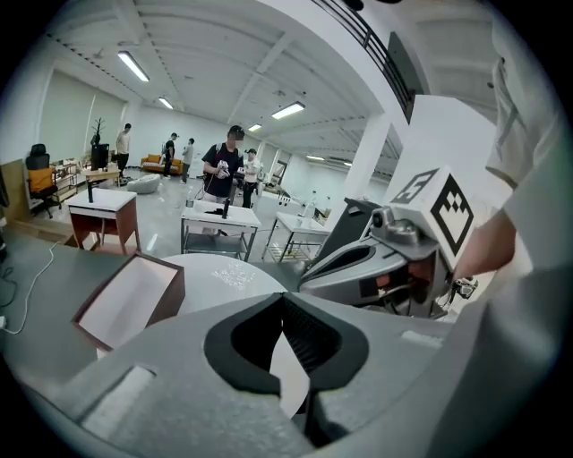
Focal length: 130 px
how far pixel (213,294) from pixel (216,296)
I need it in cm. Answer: The distance is about 1.0 cm.
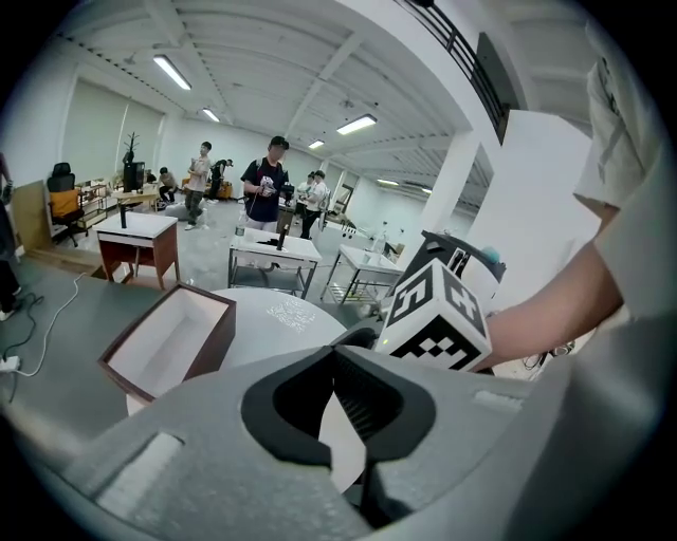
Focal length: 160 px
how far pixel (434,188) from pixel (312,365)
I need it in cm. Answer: The distance is about 221.4 cm.
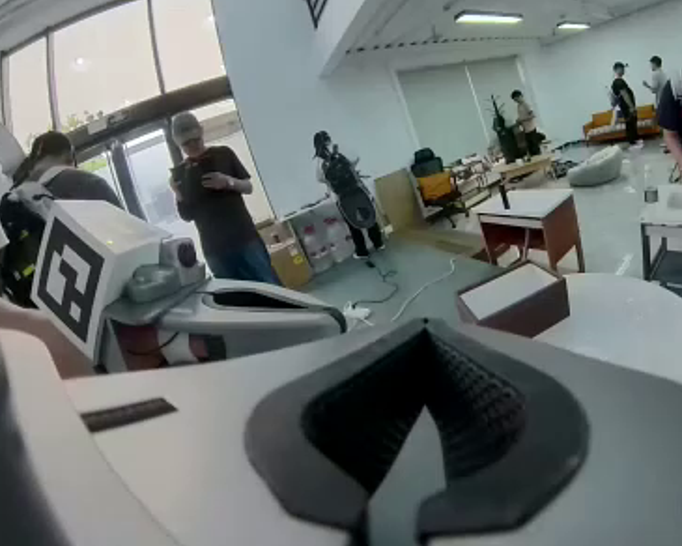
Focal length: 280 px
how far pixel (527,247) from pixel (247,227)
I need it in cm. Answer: The distance is about 192.1 cm.
